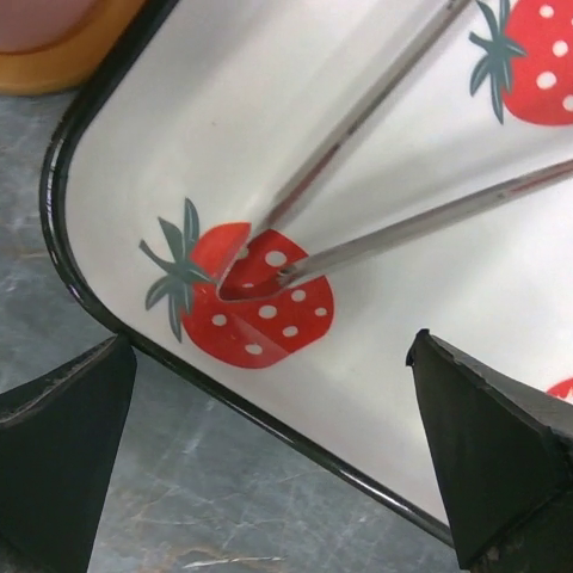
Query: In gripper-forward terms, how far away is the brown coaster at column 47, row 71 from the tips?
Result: 0.059 meters
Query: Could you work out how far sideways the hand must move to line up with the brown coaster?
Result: 0.064 meters left
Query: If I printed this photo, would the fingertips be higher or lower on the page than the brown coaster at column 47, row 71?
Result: lower
